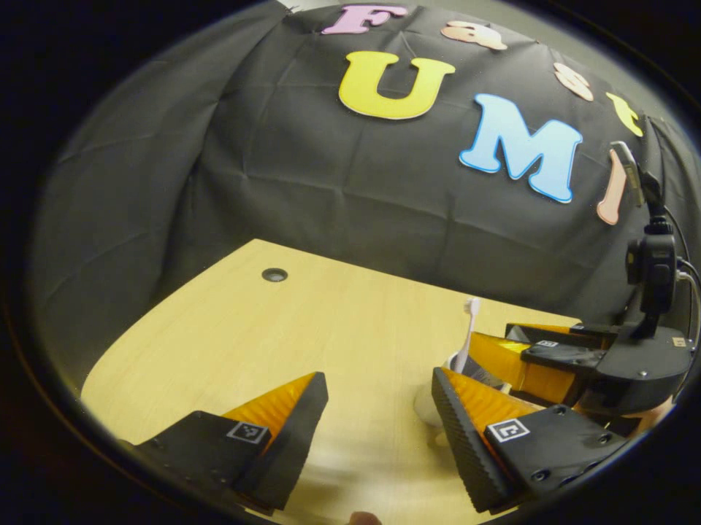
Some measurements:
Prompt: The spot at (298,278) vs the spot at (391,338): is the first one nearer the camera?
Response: no

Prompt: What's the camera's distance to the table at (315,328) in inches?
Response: Maybe 15.5 inches.

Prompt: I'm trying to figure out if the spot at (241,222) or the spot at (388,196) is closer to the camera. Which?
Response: The spot at (388,196) is in front.

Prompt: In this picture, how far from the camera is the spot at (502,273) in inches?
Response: Estimated at 24.8 inches.

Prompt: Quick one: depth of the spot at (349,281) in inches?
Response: I'd say 22.6 inches.

